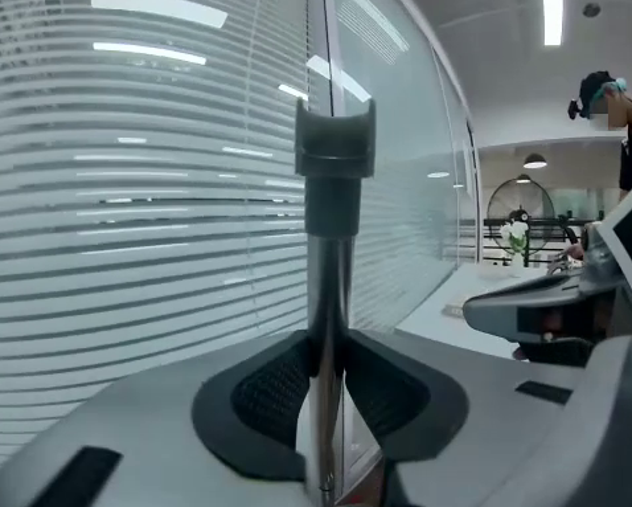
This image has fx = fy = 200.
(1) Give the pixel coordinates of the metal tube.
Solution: (331, 252)
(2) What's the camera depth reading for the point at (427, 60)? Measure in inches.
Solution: 30.3
